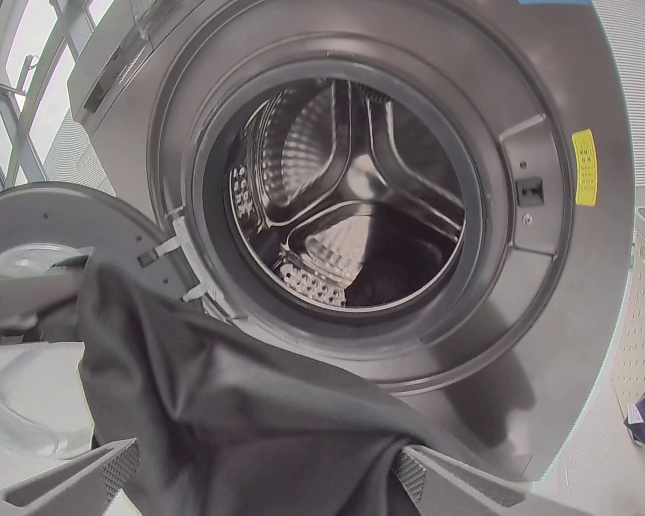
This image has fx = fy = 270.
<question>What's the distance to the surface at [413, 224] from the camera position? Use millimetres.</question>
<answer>Roughly 519 mm.</answer>
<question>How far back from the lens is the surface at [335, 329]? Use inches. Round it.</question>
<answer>Approximately 14 in.</answer>
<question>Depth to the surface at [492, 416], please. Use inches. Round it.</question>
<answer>Close to 11 in.</answer>
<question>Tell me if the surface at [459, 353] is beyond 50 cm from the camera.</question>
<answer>no</answer>
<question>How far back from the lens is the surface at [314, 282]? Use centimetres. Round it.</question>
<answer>Its depth is about 60 cm.</answer>
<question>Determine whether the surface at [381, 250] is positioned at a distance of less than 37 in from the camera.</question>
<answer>yes</answer>
